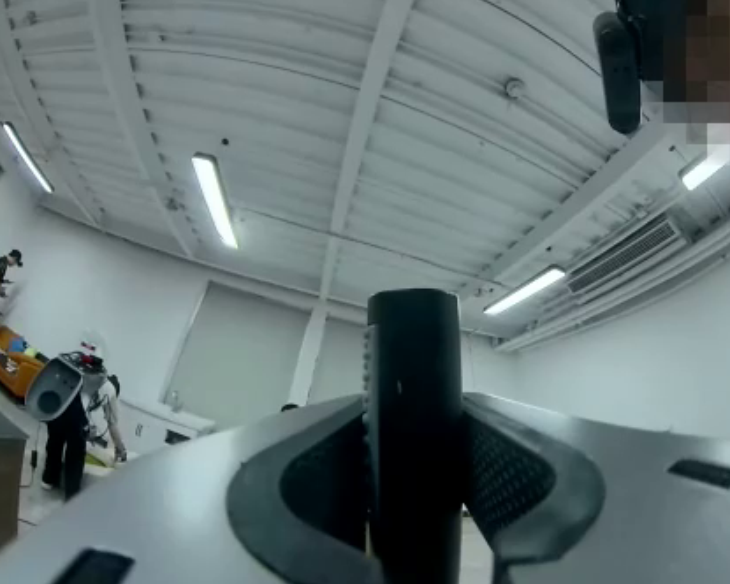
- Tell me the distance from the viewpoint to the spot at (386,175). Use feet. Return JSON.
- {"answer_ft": 6.2}
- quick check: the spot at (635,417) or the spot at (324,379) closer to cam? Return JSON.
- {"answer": "spot at (635,417)"}
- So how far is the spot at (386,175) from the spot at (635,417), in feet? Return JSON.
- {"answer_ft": 11.6}
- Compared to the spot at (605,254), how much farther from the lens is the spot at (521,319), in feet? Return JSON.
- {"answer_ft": 5.6}
